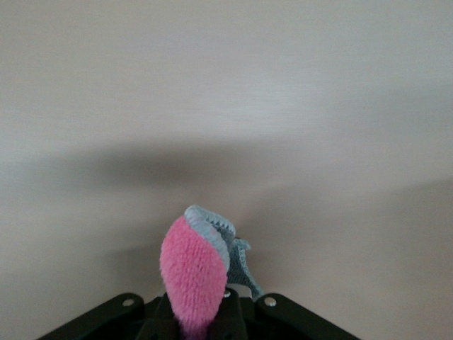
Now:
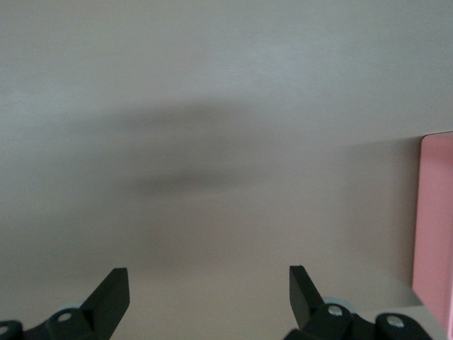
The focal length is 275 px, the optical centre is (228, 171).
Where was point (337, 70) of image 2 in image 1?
[353, 14]
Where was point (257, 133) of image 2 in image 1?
[177, 174]
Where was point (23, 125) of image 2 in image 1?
out of view
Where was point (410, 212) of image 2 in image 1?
out of view
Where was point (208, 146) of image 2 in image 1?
[60, 213]
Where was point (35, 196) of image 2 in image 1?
out of view
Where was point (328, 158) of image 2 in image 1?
[353, 221]
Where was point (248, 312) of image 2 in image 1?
out of view
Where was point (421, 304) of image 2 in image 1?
out of view
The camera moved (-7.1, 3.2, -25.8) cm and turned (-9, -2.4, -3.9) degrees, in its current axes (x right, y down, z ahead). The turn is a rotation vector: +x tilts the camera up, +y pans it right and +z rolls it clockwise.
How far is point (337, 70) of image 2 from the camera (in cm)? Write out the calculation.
In image 1: (353, 14)
Lens distortion: small
Without the rotation = (353, 14) rotated by (9, 2.4, 3.9) degrees = (396, -43)
Shift in y = -43 - 70 = -113 px
Pixels from centre = -43 - 171 = -214 px
Depth = (focal length · move down - pixels from centre · move ahead) / shift = (275 · 3.2 - (-214) · (-25.8)) / (-113) = (880 - 5521.2) / (-113) = -4641.2 / (-113) = 41.1 cm
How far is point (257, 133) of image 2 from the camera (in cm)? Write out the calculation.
In image 1: (177, 174)
Lens distortion: small
Without the rotation = (177, 174) rotated by (9, 2.4, 3.9) degrees = (190, 128)
Shift in x = 190 - 257 = -67 px
Pixels from centre = 190 - 228 = -38 px
Depth = (focal length · move right - pixels from centre · move ahead) / shift = (275 · (-7.1) - (-38) · (-25.8)) / (-67) = (-1952.5 - 980.4) / (-67) = -2932.9 / (-67) = 43.8 cm
